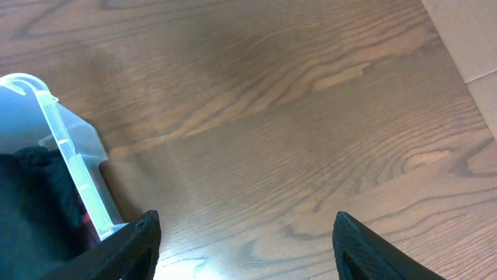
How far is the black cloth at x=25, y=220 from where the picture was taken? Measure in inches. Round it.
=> 10 inches
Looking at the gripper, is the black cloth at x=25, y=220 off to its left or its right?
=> left
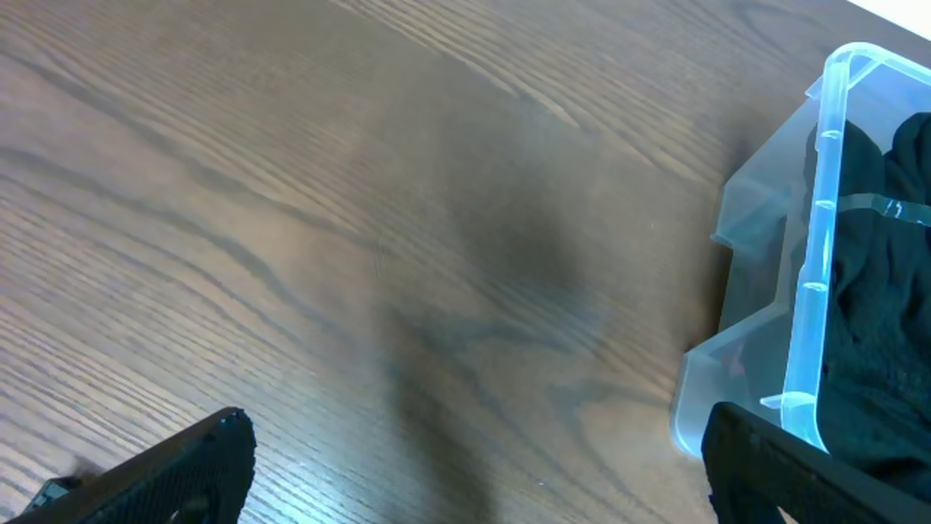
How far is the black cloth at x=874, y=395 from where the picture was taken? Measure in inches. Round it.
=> 9 inches
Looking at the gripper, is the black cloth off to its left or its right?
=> right
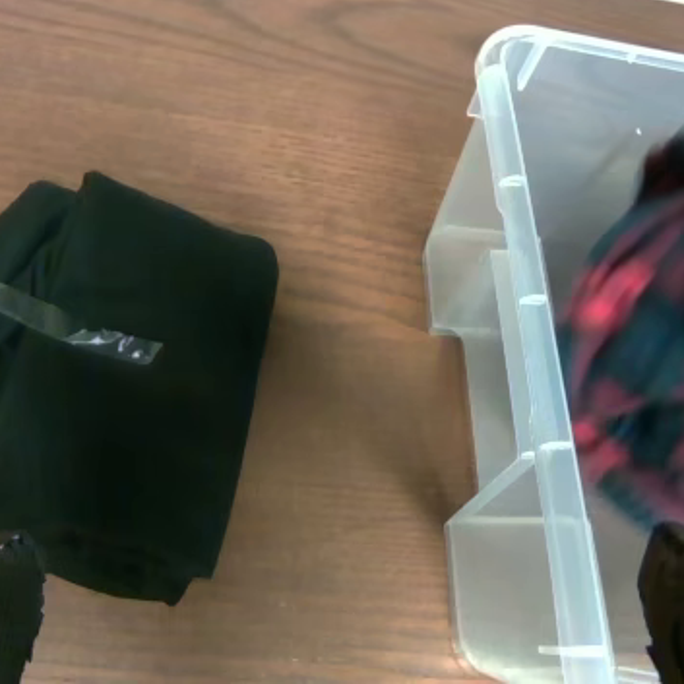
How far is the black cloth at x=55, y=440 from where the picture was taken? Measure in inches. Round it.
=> 10 inches
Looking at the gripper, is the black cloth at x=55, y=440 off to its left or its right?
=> left
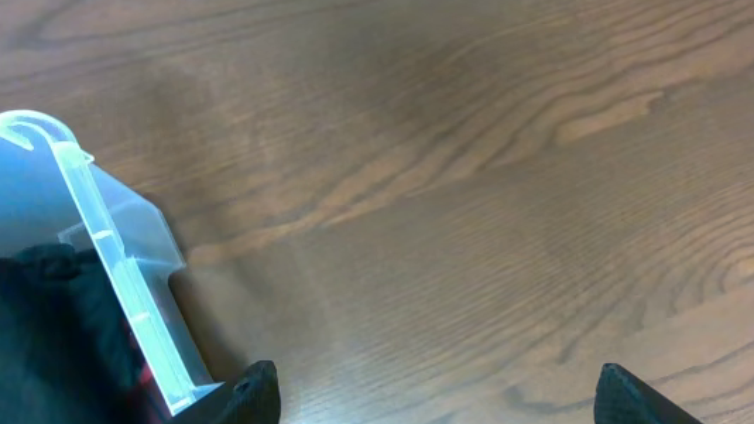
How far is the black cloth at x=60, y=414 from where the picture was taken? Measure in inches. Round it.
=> 10 inches
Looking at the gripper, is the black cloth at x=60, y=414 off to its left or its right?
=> left
